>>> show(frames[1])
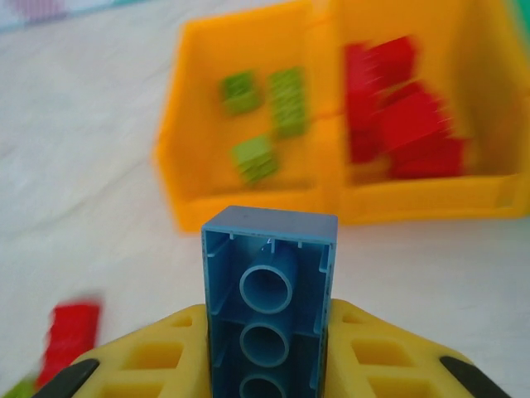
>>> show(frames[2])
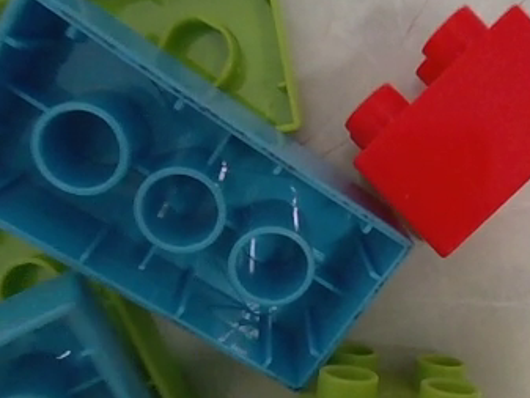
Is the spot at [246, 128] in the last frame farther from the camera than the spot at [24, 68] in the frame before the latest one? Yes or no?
No.
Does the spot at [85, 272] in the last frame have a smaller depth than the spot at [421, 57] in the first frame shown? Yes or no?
Yes.
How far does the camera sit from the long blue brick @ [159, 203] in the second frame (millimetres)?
94 millimetres.
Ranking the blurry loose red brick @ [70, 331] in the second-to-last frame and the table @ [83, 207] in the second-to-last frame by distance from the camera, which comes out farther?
The table.
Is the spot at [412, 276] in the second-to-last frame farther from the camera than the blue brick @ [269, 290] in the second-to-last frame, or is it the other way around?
The spot at [412, 276] in the second-to-last frame.
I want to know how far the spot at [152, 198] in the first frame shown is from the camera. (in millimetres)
314 millimetres.
